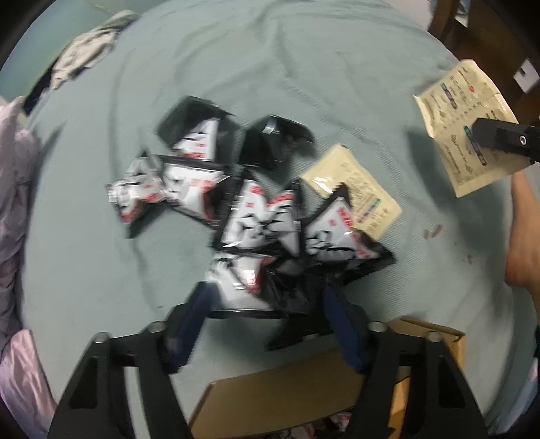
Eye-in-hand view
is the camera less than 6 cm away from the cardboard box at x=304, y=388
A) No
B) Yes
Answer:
A)
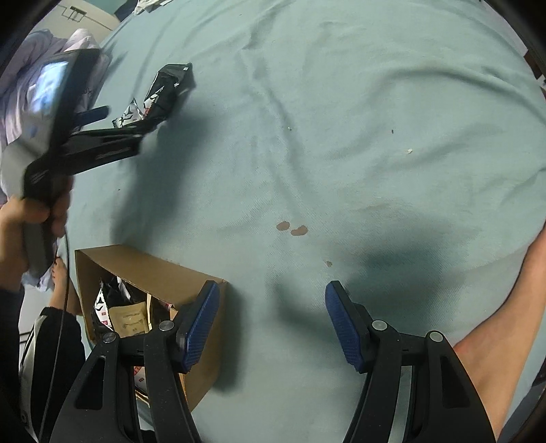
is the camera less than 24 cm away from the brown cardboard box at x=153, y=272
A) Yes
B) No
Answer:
A)
